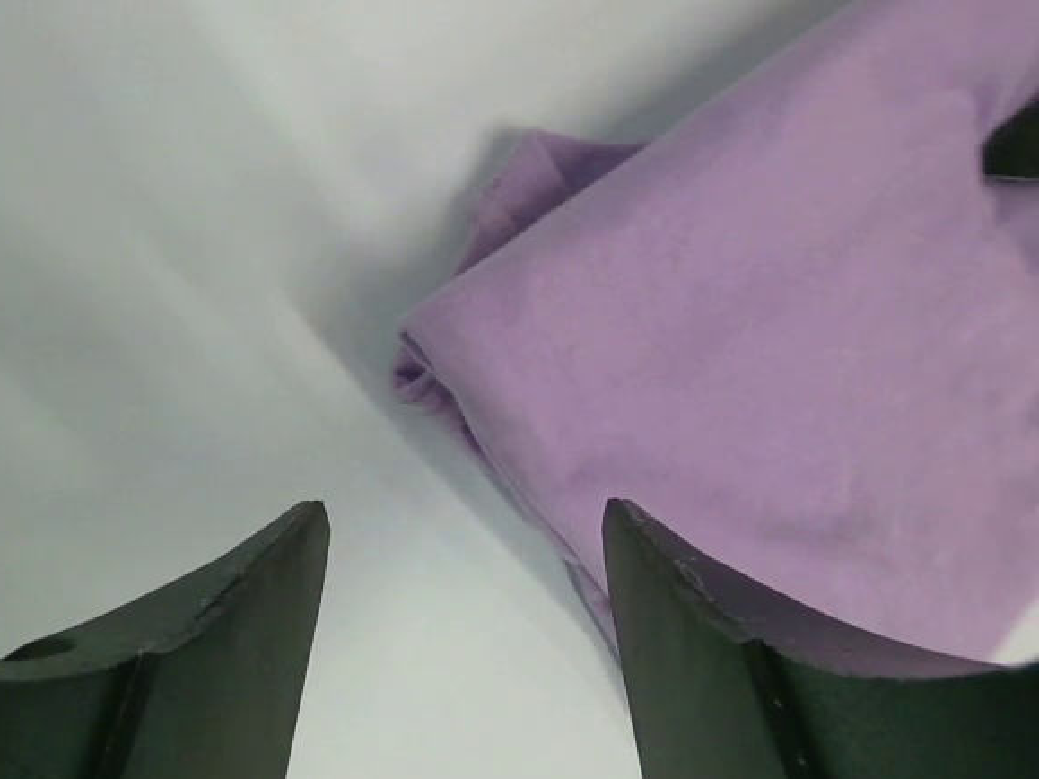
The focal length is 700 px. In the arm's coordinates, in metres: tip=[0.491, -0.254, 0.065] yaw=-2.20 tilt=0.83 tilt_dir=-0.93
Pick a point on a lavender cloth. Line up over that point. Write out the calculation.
Lavender cloth: at (754, 323)
Spot straight below the gripper: (406, 480)
Gap right in the image ≈ 0.104 m
Gap up in the image ≈ 0.045 m
Image right, in the arm's axes = (cos(yaw), sin(yaw)) = (cos(-2.20), sin(-2.20)) = (-0.589, -0.808)
Image up, in the arm's axes = (-sin(yaw), cos(yaw)) = (0.808, -0.589)
Move = gap right × image right + gap up × image up = 0.104 × (-0.589, -0.808) + 0.045 × (0.808, -0.589) = (-0.025, -0.111) m
New position = tip + move = (0.491, -0.254) + (-0.025, -0.111) = (0.466, -0.365) m
Distance to move = √((-0.025)² + (-0.111)²) = 0.114 m
Lined up before the move (within 0.02 m)? 0.114 ≥ 0.02, so no
